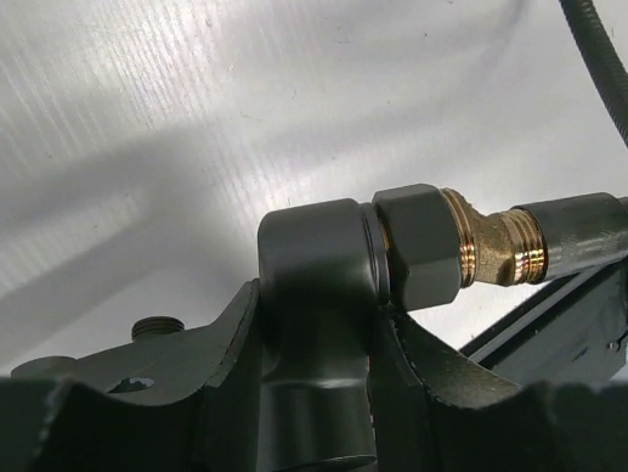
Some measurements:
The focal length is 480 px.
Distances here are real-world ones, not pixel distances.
How long would a straight line from the point at <304, 189> to the point at <428, 254> be?
13.8 centimetres.
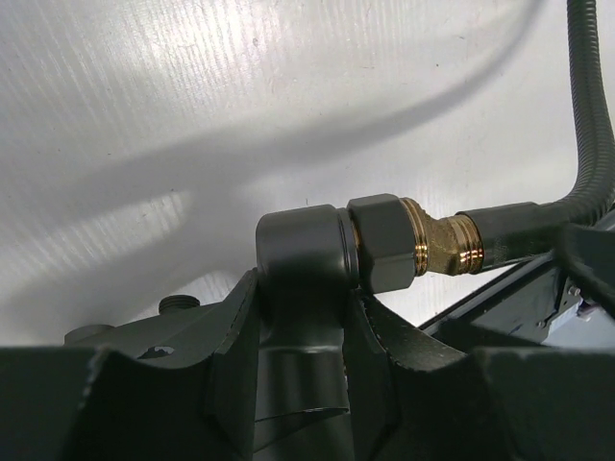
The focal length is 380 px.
How long would a straight line from the point at <293, 147> to the point at <592, 92> be?
13.5 centimetres.
